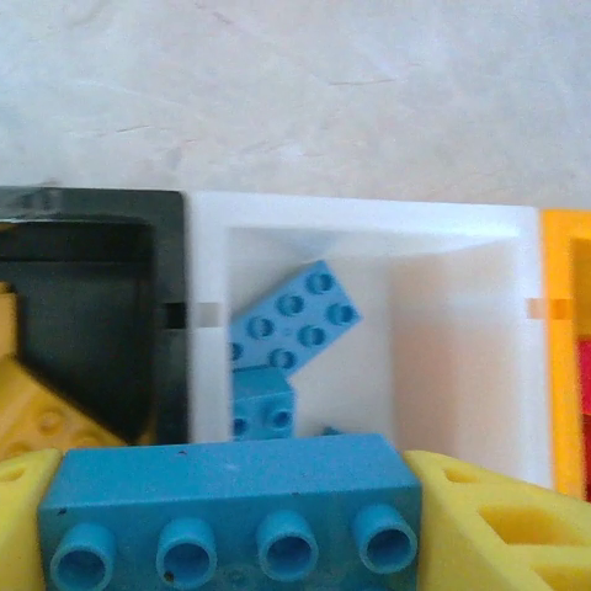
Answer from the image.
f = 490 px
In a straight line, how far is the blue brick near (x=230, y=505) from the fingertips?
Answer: 0.020 m
